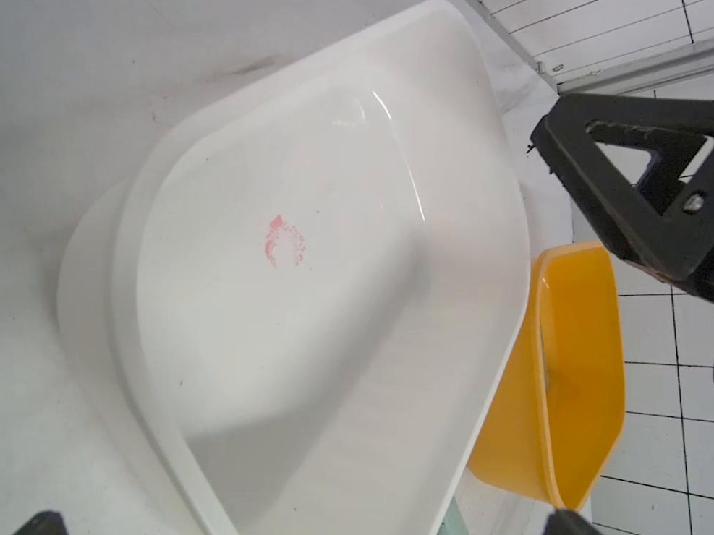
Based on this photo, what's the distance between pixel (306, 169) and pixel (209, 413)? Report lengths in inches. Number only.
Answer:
4.4
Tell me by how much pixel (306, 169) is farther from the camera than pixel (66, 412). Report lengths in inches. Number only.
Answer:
3.6
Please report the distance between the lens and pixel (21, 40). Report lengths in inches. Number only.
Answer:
5.2
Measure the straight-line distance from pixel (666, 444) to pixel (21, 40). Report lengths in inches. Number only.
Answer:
30.5
